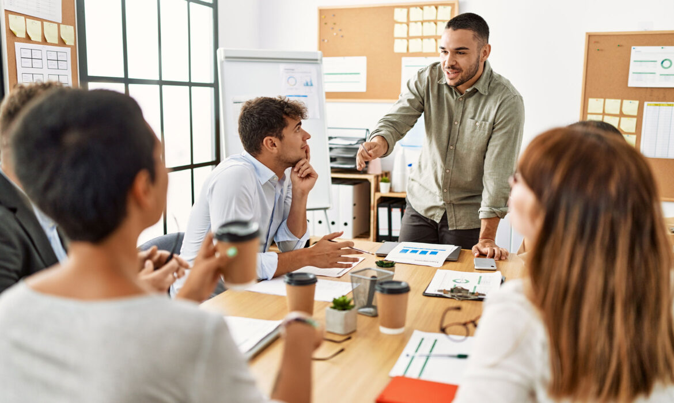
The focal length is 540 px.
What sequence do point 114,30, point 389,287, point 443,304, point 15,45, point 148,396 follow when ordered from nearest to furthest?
point 148,396
point 389,287
point 443,304
point 15,45
point 114,30

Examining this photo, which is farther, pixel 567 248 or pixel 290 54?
pixel 290 54

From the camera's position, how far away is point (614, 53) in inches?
143

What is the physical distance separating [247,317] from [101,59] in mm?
2234

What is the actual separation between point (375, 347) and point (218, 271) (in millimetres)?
413

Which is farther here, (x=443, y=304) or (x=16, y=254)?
(x=443, y=304)

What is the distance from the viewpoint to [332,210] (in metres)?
4.18

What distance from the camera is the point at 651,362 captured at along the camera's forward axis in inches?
32.1

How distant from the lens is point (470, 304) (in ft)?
5.11

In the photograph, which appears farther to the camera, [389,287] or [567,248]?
[389,287]

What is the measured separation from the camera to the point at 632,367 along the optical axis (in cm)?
80

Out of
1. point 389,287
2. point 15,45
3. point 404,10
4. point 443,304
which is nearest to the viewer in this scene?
point 389,287

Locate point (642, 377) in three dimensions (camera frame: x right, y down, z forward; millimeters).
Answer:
(458, 265, 815)

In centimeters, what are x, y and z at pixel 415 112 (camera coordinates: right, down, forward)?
(41, -46, 280)

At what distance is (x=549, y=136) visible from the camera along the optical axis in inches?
33.3

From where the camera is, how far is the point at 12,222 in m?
1.32

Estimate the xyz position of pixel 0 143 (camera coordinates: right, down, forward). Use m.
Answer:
(-0.83, -0.14, 1.34)

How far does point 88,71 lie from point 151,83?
535mm

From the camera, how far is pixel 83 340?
669 mm

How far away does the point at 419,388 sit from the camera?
1.04 m

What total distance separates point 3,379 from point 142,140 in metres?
0.36

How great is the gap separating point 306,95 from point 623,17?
2168 millimetres

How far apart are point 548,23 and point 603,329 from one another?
11.4ft
